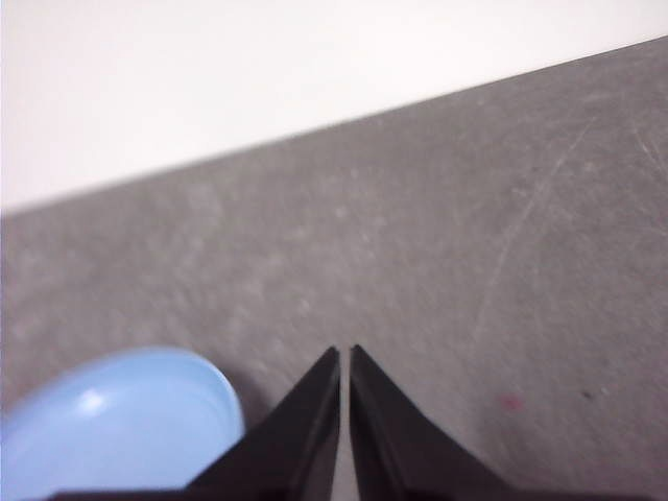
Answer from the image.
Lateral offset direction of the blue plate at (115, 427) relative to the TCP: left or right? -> That's left.
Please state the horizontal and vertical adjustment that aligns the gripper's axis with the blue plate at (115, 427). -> Shift 14.5cm left and 14.3cm down.
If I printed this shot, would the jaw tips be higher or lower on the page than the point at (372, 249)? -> In the shot, the jaw tips appear lower than the point at (372, 249).
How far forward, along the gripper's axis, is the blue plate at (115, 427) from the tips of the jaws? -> Approx. 13.7cm.
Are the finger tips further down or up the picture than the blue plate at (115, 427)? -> The finger tips are further up in the picture.
